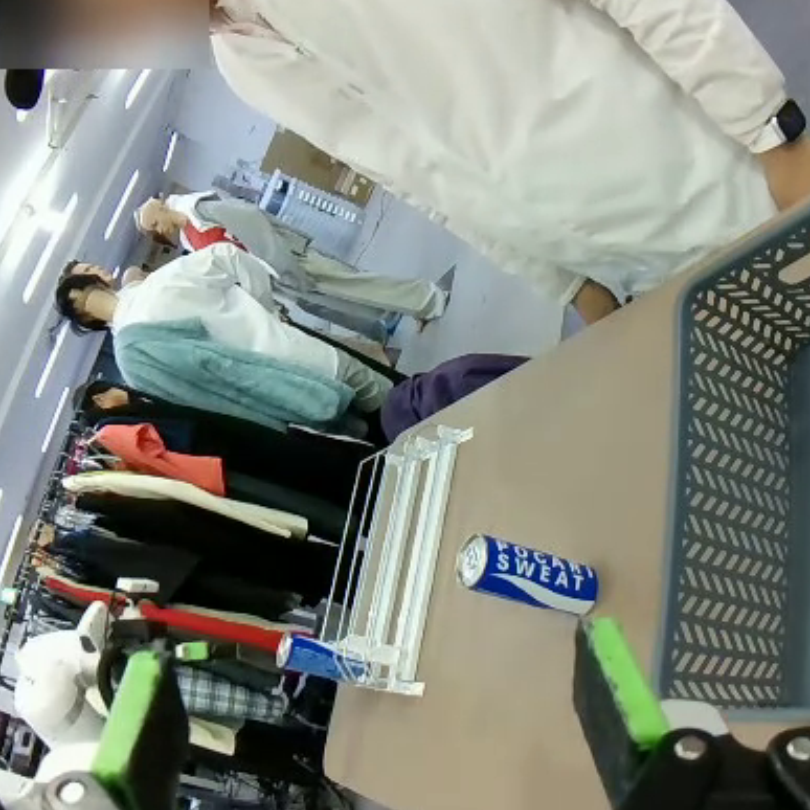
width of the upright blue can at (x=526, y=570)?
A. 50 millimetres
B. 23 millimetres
A
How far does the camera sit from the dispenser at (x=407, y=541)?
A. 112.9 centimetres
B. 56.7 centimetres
A
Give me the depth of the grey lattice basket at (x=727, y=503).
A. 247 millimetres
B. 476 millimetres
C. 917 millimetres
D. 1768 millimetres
B
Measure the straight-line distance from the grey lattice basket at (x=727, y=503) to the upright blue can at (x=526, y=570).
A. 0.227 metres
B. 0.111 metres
A
